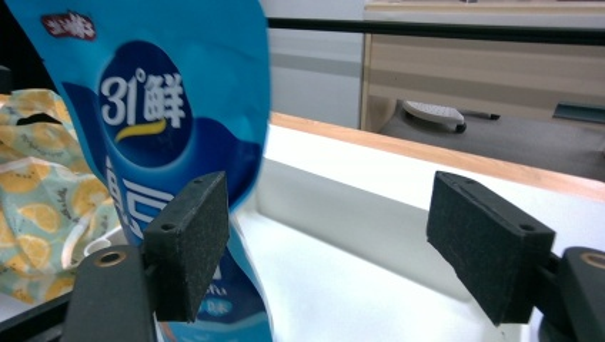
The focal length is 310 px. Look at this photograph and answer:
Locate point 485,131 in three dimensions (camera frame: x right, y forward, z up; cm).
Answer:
(111.8, 187.2, 23.7)

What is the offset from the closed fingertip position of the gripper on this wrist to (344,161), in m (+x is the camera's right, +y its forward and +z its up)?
(0.059, 0.381, 0.021)

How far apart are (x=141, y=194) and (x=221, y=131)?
70 millimetres

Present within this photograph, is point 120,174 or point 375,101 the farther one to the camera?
point 375,101

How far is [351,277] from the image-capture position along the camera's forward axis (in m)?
0.306

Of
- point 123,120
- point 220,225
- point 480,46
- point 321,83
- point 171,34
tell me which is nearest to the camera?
point 220,225

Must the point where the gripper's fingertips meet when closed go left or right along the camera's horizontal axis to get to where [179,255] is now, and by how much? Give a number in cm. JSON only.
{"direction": "left", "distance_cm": 3.8}

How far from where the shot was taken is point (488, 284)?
0.082 metres

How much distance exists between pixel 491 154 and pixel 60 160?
1.827 m

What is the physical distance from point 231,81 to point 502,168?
1.632 ft

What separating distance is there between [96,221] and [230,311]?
184mm

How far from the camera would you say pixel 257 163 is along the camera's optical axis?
0.148 meters

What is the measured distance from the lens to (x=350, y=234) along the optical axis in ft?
1.070

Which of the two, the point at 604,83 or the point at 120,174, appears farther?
the point at 604,83

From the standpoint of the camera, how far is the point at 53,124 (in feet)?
1.359

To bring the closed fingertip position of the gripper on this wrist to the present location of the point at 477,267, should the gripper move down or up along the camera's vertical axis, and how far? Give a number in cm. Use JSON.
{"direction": "down", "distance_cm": 2.0}

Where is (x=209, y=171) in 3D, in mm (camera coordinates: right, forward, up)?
(-47, 159, 0)

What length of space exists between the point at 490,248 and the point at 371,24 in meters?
1.171

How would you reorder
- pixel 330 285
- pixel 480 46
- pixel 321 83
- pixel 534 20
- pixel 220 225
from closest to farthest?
1. pixel 220 225
2. pixel 330 285
3. pixel 534 20
4. pixel 480 46
5. pixel 321 83

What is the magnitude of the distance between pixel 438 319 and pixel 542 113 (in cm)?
134.3

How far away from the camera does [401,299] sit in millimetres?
282

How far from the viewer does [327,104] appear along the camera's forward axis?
171.3 centimetres

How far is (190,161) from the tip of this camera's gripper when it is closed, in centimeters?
8.3

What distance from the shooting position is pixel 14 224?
260 mm

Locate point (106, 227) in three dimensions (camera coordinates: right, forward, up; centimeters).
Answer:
(-18.2, 28.7, -5.3)

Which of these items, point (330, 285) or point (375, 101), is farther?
point (375, 101)

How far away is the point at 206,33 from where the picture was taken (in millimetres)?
131
